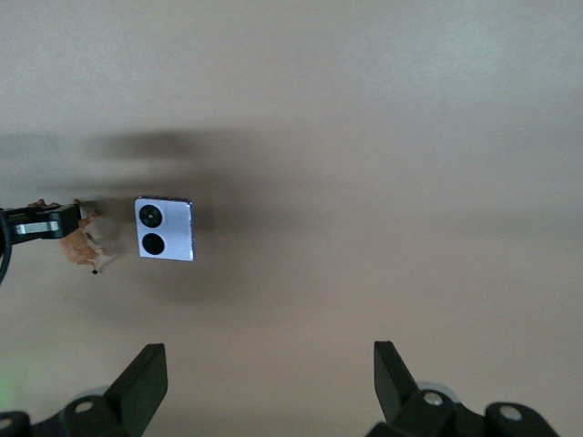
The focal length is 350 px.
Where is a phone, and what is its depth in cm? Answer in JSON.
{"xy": [165, 228], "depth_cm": 46.3}
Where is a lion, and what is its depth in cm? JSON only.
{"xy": [80, 244], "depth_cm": 46.1}
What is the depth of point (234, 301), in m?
0.510
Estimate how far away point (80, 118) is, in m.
0.439
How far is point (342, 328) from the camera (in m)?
0.507
